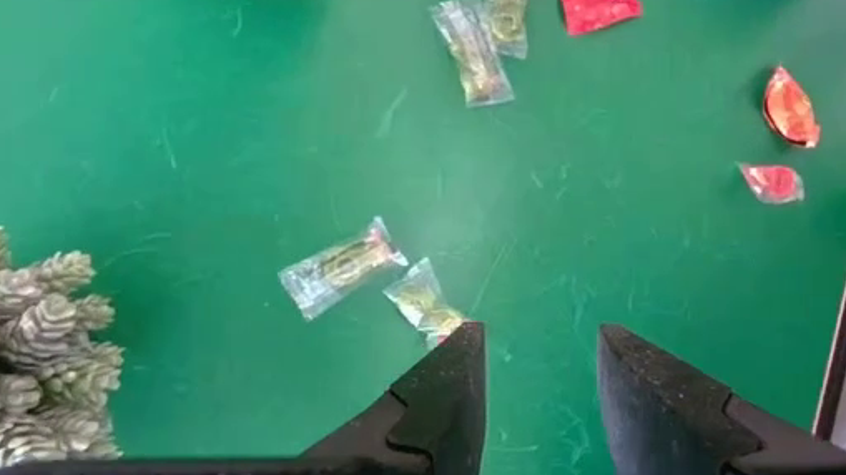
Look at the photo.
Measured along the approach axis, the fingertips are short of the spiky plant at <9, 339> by 3.9 in.
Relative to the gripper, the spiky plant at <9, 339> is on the left.
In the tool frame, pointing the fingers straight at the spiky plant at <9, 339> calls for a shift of 8.4 in left and 2.1 in down.
